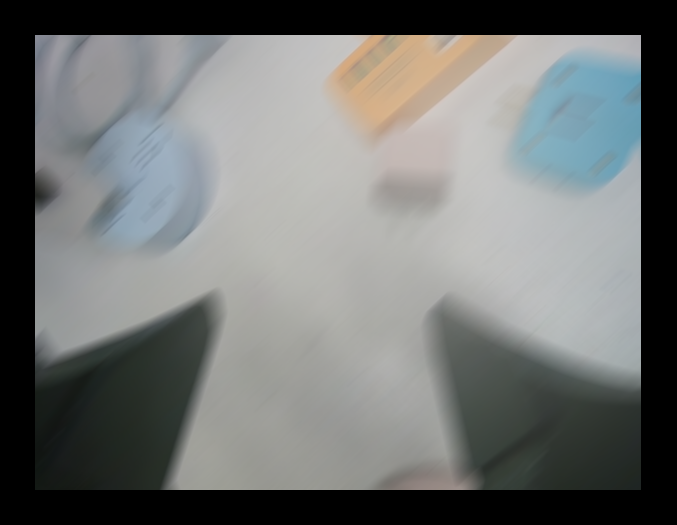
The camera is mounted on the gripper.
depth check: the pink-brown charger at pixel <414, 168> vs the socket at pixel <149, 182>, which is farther socket
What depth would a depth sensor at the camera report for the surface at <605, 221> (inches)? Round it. 8
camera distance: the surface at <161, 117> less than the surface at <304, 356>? No
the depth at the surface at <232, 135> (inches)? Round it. 11
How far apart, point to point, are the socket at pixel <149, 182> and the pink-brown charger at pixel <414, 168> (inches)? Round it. 8
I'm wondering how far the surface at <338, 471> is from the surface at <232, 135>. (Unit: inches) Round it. 10
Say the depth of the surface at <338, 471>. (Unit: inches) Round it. 10
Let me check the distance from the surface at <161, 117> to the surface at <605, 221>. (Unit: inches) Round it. 13
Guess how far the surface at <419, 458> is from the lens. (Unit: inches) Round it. 9
